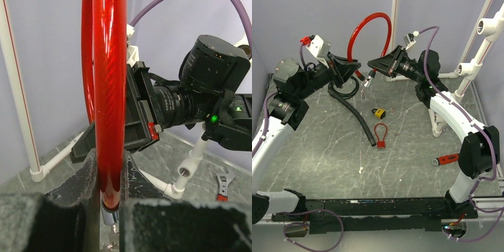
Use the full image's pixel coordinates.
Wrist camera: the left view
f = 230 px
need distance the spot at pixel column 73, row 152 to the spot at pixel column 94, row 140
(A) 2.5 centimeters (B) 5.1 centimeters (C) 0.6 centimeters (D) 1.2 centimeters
(A) 2.5 centimeters
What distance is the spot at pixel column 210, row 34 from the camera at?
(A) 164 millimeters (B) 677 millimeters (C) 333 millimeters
(B) 677 millimeters
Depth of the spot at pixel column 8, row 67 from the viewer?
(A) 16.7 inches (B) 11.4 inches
(A) 16.7 inches
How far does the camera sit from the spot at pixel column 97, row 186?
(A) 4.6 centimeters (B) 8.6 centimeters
(B) 8.6 centimeters
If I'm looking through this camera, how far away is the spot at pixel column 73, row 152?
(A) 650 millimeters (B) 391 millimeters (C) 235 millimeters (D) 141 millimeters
(C) 235 millimeters
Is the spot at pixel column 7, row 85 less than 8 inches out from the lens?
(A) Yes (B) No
(B) No
